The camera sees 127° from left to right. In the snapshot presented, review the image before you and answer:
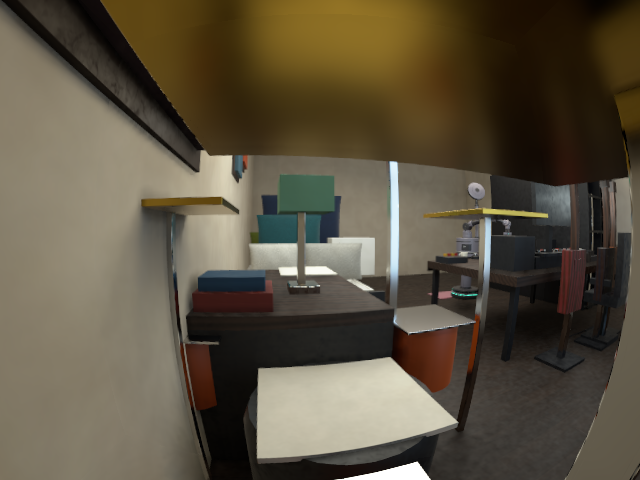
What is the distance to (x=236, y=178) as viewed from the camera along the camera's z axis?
269.6 centimetres

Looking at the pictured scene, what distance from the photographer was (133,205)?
58.8 centimetres

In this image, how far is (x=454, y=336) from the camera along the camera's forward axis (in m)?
1.152

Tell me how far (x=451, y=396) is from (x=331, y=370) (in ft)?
3.729

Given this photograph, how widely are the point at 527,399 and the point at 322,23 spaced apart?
2.158 metres

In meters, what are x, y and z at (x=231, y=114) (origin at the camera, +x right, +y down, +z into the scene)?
(-0.049, -0.070, 0.146)

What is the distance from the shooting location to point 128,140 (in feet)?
1.741

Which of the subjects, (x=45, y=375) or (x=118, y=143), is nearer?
(x=45, y=375)

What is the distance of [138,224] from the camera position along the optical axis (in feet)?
2.036

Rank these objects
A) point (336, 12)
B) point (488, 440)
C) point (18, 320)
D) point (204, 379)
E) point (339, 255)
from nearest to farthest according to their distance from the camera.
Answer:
point (336, 12) → point (18, 320) → point (204, 379) → point (488, 440) → point (339, 255)

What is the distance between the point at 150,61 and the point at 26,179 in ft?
1.145

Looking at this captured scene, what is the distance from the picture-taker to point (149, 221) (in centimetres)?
69.3

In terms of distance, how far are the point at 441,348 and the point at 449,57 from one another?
1.258 metres

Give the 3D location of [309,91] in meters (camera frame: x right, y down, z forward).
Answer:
(-0.005, -0.070, 0.123)

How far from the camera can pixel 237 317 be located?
1.047 m

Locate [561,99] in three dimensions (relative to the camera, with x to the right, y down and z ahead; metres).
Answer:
(0.118, -0.069, 0.094)

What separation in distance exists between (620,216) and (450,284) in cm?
364.9

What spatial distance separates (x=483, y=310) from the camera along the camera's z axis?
117.6 cm

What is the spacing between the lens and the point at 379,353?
3.800ft

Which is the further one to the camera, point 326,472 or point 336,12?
point 326,472

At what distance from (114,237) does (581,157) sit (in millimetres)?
736

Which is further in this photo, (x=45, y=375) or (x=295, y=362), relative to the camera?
(x=295, y=362)

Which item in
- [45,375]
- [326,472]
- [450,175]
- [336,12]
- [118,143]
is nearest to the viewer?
[336,12]
